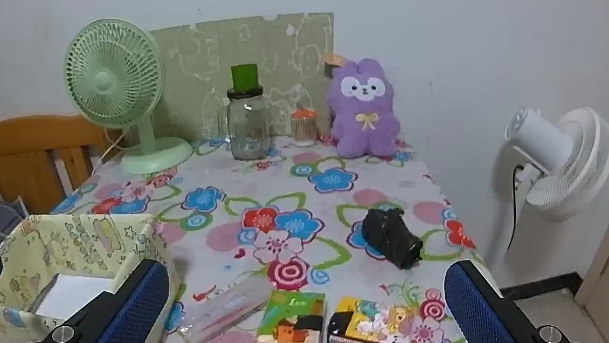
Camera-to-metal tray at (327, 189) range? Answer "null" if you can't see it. null
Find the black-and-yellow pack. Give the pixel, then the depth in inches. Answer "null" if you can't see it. (374, 324), 10.5 inches
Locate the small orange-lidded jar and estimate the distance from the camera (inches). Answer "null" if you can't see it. (304, 125), 27.4 inches
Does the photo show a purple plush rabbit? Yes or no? yes
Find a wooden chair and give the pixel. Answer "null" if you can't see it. (29, 160)
